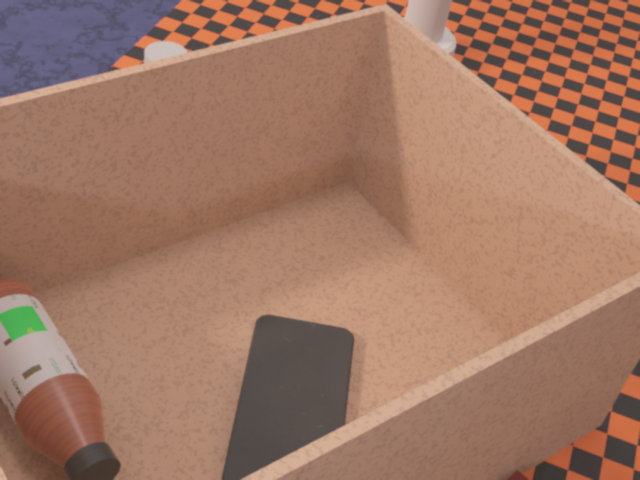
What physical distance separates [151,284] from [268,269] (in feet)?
0.29

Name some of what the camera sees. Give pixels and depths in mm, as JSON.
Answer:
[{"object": "bottle", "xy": [50, 389], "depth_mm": 559}]

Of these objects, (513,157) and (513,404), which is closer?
(513,404)

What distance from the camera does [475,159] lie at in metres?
0.67

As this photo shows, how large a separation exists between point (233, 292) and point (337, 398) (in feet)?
0.40

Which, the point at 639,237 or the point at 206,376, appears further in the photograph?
the point at 206,376

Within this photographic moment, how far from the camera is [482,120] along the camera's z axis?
25.77 inches

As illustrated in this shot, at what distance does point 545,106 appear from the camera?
3.134ft

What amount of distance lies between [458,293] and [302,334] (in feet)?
0.46

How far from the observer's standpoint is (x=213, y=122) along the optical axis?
0.67m

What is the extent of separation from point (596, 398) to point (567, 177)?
145 mm

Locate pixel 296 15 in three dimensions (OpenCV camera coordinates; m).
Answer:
(-0.025, -0.241, 1.016)

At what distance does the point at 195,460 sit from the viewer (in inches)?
23.44

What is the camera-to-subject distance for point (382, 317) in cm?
70.7

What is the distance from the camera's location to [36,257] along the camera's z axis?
654 millimetres

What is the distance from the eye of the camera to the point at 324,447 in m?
0.42

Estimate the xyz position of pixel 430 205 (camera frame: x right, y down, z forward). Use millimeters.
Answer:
(86, -27, 733)

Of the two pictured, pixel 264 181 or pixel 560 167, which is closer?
pixel 560 167
